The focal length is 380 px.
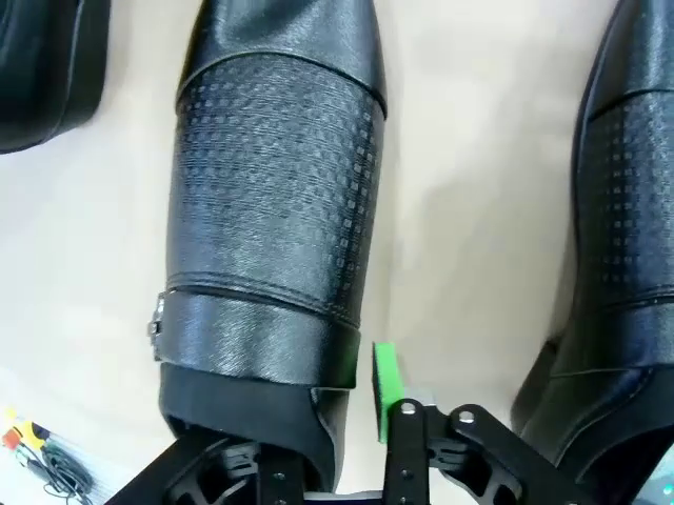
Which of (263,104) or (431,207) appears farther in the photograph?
(431,207)

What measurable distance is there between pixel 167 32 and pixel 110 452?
1.217 ft

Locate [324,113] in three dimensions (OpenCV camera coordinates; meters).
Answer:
(-0.003, -0.045, 0.112)

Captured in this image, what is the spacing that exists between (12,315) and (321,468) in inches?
12.73

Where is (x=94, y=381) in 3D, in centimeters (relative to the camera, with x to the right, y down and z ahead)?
(-19.5, 10.0, 25.5)

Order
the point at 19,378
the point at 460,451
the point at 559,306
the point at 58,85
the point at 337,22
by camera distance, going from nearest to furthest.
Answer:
the point at 460,451 → the point at 337,22 → the point at 58,85 → the point at 559,306 → the point at 19,378

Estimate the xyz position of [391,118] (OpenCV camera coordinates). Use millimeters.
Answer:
(23, -59, 153)

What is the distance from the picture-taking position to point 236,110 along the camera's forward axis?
10.9cm

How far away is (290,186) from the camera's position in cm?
10.8

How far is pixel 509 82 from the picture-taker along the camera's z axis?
13.8cm

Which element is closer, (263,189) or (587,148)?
(263,189)

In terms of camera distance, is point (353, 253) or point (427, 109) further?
point (427, 109)

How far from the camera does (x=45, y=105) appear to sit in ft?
0.435

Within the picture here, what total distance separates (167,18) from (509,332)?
9.17 inches

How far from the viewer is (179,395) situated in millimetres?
91

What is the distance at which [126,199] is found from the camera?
7.31 inches

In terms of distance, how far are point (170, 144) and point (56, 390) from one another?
278 millimetres

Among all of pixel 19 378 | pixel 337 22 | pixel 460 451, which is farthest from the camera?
pixel 19 378

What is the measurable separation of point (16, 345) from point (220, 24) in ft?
1.138

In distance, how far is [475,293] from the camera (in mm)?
178

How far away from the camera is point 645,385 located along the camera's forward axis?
9.0cm

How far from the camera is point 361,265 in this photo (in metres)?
0.120

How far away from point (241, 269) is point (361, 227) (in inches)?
1.59
